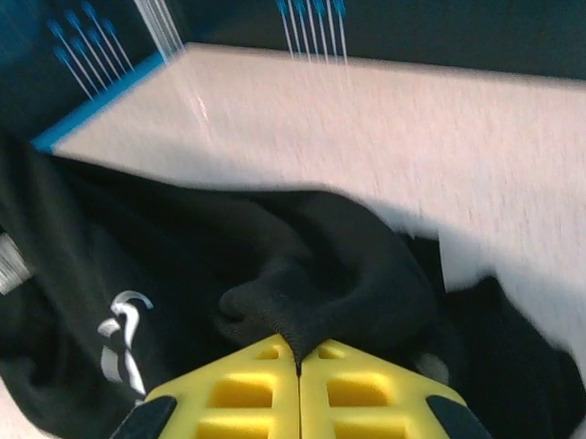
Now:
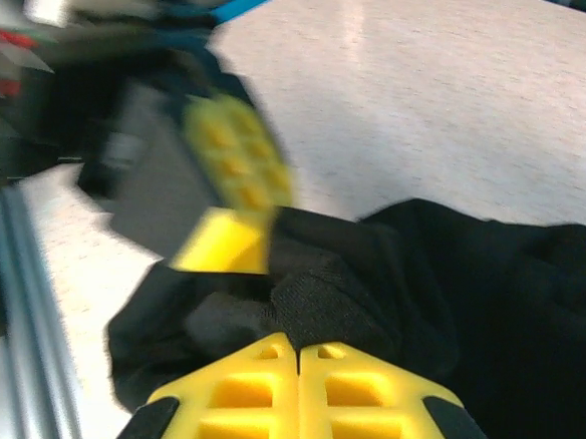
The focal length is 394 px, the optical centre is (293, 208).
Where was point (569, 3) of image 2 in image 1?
[346, 54]
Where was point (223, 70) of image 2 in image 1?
moved
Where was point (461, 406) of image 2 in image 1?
on the gripper
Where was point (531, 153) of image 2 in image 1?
[346, 178]
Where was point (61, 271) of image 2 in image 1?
out of view
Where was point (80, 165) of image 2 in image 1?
out of view
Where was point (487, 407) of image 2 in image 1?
hidden
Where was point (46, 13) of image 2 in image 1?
out of view
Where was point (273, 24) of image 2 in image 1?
[112, 127]
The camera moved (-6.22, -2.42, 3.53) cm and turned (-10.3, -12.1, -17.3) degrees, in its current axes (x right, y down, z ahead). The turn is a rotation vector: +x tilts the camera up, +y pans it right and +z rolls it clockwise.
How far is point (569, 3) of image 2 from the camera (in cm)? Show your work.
Same point in image 1: (346, 54)
Lens distortion: small
Corrected for the turn = (346, 54) rotated by (10.3, 12.1, 17.3) degrees = (507, -7)
Disparity in x = 507 - 569 = -62 px
Pixels from centre = 507 - 293 = 214 px
Depth = (focal length × move right - pixels from centre × move ahead) / disparity = (394 × (-6.22) - 214 × 3.53) / (-62) = (-2450.68 - 755.42) / (-62) = -3206.1 / (-62) = 51.7 cm
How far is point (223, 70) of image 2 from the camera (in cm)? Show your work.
Same point in image 1: it moved, so can't triangulate
Depth by eye ≈ 14.5 cm
